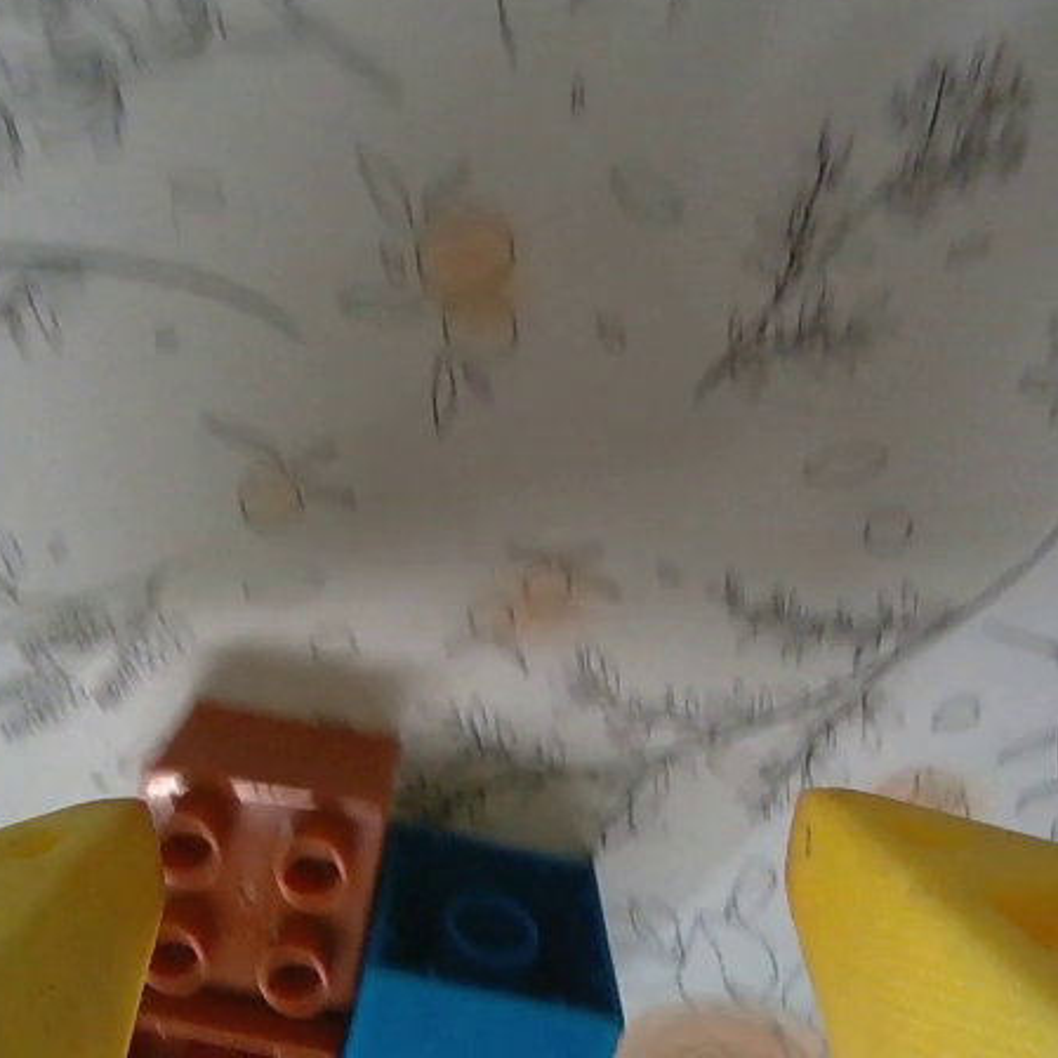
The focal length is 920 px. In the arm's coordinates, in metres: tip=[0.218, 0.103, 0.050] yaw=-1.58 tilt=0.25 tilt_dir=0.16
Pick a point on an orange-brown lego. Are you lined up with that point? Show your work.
Orange-brown lego: at (269, 858)
Where the gripper would land: (483, 685)
Error right in the picture ≈ -0.028 m
Error up in the picture ≈ -0.016 m
Picture right, in the arm's axes = (cos(yaw), sin(yaw)) = (cos(-1.58), sin(-1.58)) = (-0.009, -1.000)
Picture up, in the arm's axes = (-sin(yaw), cos(yaw)) = (1.000, -0.009)
Move = error right * picture right + error up * picture up = -0.028 * (-0.009, -1.000) + (-0.016) * (1.000, -0.009) = (-0.016, 0.028) m
Goal = tip + move = (0.218, 0.103) + (-0.016, 0.028) = (0.202, 0.131) m
Length of the move = sqrt((-0.016)^2 + 0.028^2) = 0.032 m
Lined up (within 0.02 m)? 0.032 >= 0.02, so no
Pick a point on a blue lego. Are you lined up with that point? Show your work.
Blue lego: at (481, 941)
Where the gripper would land: (483, 685)
Error right in the picture ≈ -0.001 m
Error up in the picture ≈ -0.027 m
Picture right, in the arm's axes = (cos(yaw), sin(yaw)) = (cos(-1.58), sin(-1.58)) = (-0.009, -1.000)
Picture up, in the arm's axes = (-sin(yaw), cos(yaw)) = (1.000, -0.009)
Move = error right * picture right + error up * picture up = -0.001 * (-0.009, -1.000) + (-0.027) * (1.000, -0.009) = (-0.027, 0.001) m
Goal = tip + move = (0.218, 0.103) + (-0.027, 0.001) = (0.191, 0.104) m
Length of the move = sqrt((-0.027)^2 + 0.001^2) = 0.027 m
Lined up (within 0.02 m)? 0.027 >= 0.02, so no
